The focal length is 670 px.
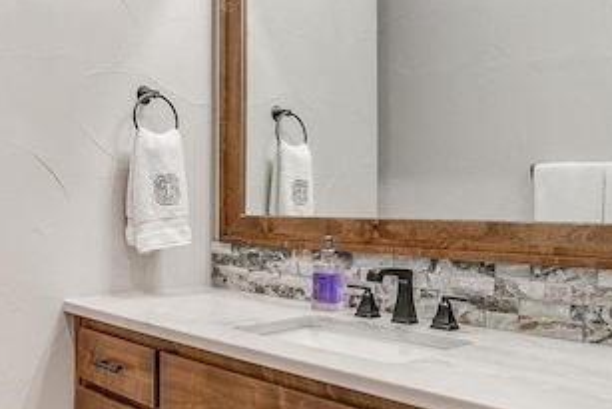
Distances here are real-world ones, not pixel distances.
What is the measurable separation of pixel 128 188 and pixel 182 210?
170mm

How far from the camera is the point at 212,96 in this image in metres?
2.16

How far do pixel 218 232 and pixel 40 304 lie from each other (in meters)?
0.64

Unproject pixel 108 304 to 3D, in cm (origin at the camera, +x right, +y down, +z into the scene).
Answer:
(-52, 26, 171)

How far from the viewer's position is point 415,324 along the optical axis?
1.63 meters

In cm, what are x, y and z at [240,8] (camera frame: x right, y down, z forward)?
(-21, -61, 211)

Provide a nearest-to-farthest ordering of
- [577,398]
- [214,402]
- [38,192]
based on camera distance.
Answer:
1. [577,398]
2. [214,402]
3. [38,192]

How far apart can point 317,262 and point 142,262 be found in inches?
20.3

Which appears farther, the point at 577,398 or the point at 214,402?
the point at 214,402

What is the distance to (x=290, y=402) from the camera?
1229mm

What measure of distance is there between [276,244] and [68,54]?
80 cm

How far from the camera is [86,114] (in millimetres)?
1804

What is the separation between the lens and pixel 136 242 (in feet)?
6.03

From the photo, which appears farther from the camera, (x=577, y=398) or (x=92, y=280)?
(x=92, y=280)

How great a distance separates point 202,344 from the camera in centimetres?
137

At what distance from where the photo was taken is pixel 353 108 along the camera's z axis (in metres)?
1.90

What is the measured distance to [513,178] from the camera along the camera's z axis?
62.5 inches

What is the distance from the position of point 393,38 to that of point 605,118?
563mm

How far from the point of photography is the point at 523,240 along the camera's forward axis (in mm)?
1534

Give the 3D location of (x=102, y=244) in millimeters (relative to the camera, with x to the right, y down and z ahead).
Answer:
(-578, 114, 1848)

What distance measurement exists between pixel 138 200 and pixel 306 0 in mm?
763

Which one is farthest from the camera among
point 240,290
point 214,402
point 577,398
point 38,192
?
point 240,290
